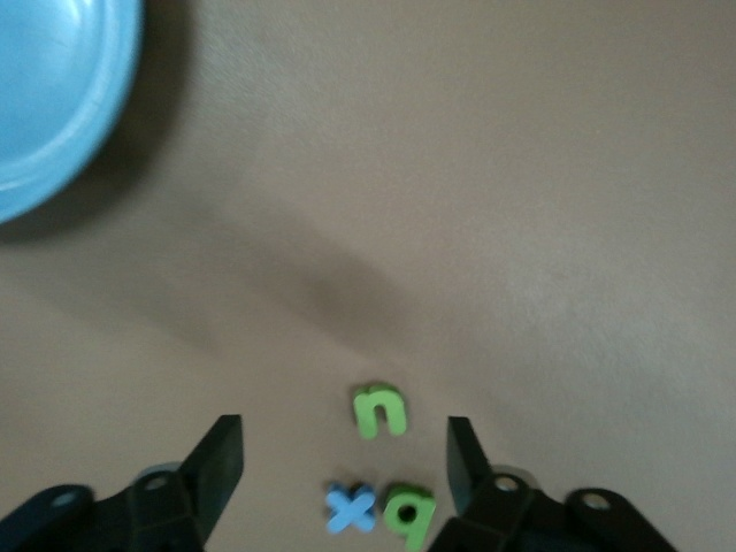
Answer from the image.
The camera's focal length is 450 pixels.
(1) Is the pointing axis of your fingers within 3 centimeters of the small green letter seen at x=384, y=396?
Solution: Yes
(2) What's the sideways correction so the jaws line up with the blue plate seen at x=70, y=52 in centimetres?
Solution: Laterally, the blue plate lies away from the gripper tips by 11.6 centimeters left.
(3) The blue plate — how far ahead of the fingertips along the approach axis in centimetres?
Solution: For the fingertips to be even with the blue plate, the arm must advance 3.5 centimeters.
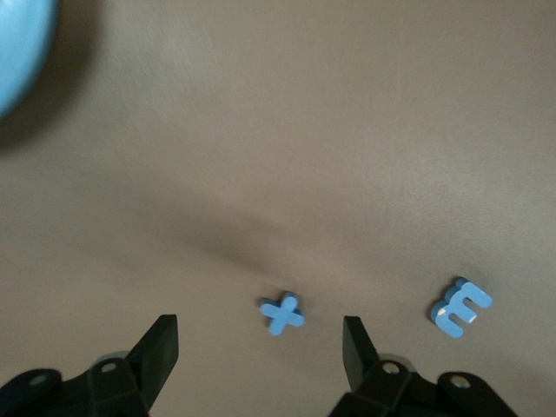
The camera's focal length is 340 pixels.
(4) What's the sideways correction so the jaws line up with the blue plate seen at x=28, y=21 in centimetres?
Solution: Laterally, the blue plate lies away from the gripper tips by 12.2 centimeters left.
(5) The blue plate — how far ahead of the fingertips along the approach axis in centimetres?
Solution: For the fingertips to be even with the blue plate, the arm must advance 2.5 centimeters.
